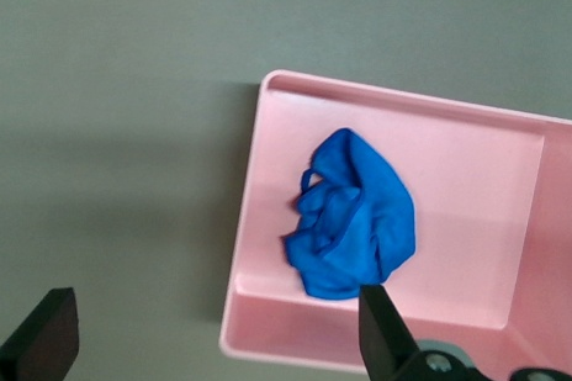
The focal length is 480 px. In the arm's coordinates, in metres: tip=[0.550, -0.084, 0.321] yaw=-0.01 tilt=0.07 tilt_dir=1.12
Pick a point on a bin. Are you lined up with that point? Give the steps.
Bin: pixel (469, 180)
Going straight down, the gripper lands at: (226, 162)
Gap right in the image: about 0.255 m
Gap up in the image: about -0.023 m
Image right, in the arm's axes = (cos(yaw), sin(yaw)) = (cos(-0.01), sin(-0.01)) = (1.000, -0.010)
Image up, in the arm's axes = (-sin(yaw), cos(yaw)) = (0.010, 1.000)
Move = gap right * image right + gap up * image up = 0.255 * (1.000, -0.010) + (-0.023) * (0.010, 1.000) = (0.255, -0.026) m
Target = tip + move = (0.550, -0.084) + (0.255, -0.026) = (0.805, -0.110) m
Distance to move = sqrt(0.255^2 + (-0.026)^2) = 0.256 m
Lined up (within 0.02 m)? 0.256 >= 0.02, so no
